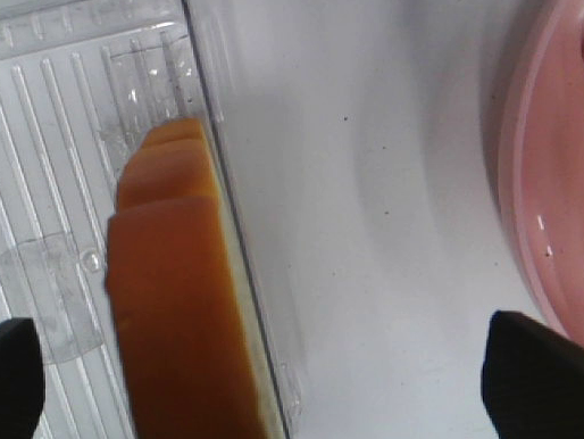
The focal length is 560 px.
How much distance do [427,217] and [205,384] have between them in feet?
0.50

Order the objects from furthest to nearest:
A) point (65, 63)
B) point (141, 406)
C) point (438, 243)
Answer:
1. point (438, 243)
2. point (65, 63)
3. point (141, 406)

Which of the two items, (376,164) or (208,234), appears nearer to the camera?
(208,234)

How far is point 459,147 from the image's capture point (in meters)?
0.22

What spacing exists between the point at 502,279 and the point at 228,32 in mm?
143

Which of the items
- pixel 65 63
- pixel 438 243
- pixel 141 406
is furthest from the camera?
pixel 438 243

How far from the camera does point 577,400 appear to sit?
9.4 cm

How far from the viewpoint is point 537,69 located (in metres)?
0.20

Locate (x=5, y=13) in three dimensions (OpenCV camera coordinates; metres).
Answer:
(-0.102, -0.073, 0.195)

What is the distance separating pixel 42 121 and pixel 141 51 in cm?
4.5

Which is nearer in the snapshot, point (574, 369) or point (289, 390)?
point (574, 369)

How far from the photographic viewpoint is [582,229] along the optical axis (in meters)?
0.22

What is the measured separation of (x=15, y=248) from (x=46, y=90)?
62 millimetres

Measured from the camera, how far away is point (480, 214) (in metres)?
0.22

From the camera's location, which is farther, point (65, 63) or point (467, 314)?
point (467, 314)

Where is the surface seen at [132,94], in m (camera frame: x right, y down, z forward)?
(-0.059, -0.046, 0.204)

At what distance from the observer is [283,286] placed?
226mm

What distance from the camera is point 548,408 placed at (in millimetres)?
102

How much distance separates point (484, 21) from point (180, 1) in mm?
110

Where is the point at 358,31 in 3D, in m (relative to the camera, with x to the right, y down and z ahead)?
(0.024, -0.068, 0.204)

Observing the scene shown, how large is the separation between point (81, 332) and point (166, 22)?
0.12 meters

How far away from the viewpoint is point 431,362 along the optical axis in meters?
0.23

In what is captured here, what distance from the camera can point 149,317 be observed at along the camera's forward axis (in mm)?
85
